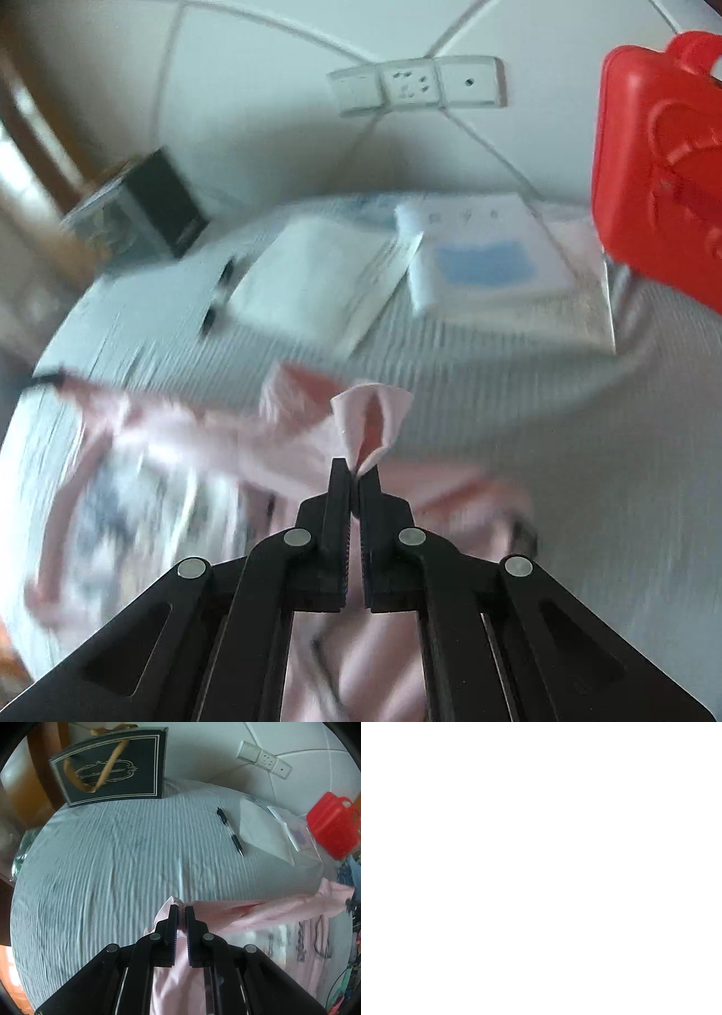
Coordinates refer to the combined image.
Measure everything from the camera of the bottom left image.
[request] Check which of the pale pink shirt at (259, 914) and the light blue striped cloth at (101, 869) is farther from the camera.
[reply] the light blue striped cloth
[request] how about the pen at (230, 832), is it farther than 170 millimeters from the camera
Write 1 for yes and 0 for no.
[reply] 1
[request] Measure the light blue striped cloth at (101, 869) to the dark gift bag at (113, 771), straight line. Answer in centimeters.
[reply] approximately 20.8 centimeters
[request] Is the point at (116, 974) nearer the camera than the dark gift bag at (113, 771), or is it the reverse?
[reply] the point at (116, 974)
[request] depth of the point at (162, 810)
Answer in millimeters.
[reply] approximately 293 millimeters
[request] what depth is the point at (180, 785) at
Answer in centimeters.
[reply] approximately 34.7 centimeters
